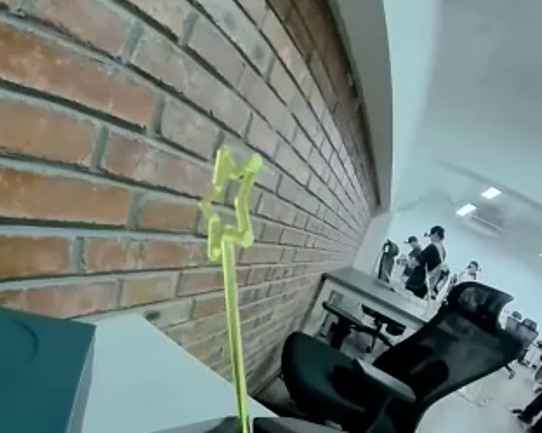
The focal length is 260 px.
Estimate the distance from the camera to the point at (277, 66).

Close to 49.5 cm.

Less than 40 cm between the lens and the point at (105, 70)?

yes

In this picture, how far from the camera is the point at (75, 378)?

It's 11.8 cm away.

